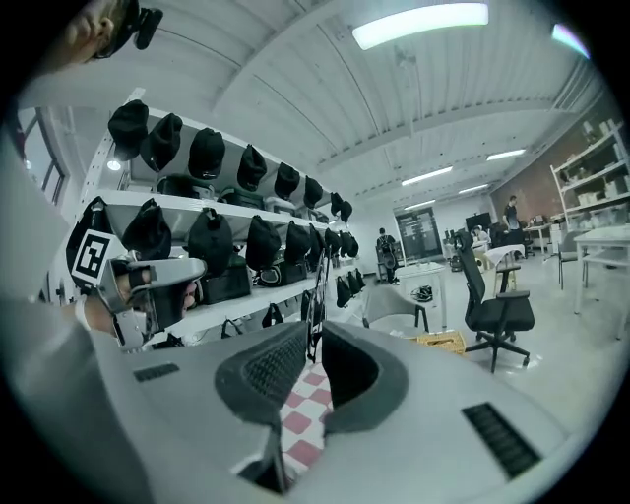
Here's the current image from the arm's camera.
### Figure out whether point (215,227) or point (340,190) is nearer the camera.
point (215,227)

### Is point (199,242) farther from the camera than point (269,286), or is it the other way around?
point (269,286)

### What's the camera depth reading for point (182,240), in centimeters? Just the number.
77.9

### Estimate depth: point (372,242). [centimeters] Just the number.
442.3

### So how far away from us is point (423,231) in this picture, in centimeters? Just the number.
385.5

